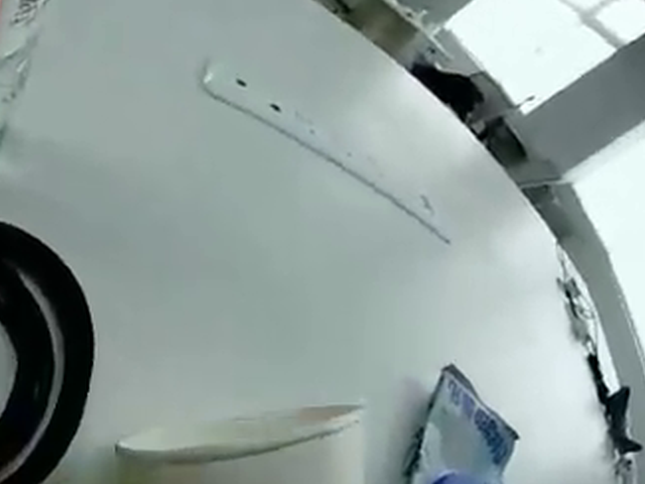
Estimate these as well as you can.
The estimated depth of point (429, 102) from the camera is 0.85 meters.
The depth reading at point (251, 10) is 0.46 meters.
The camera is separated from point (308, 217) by 0.27 meters.
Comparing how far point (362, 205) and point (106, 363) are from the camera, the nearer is point (106, 363).
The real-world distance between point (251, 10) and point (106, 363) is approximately 0.47 meters.
